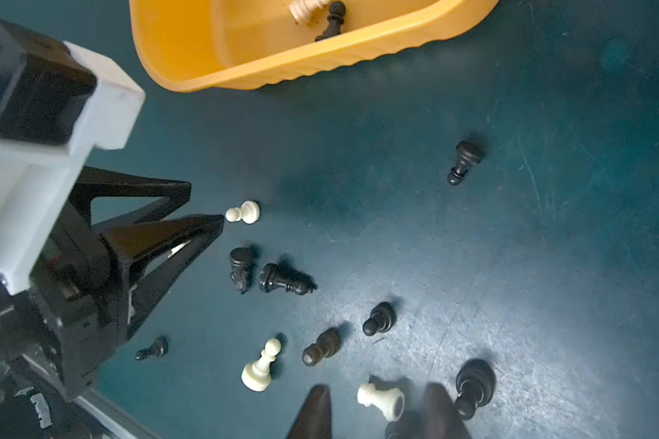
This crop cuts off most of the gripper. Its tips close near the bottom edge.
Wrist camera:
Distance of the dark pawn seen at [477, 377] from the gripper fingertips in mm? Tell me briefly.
Approximately 156 mm.
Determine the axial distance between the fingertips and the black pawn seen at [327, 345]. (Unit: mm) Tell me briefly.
Something like 134 mm.
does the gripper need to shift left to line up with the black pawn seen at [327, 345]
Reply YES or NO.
YES
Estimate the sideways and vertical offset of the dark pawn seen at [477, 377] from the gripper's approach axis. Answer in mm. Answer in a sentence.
It's 63 mm to the right and 106 mm down in the gripper's frame.
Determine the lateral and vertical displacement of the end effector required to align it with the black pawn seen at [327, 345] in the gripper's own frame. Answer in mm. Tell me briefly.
You'd move 26 mm to the left and 124 mm down.
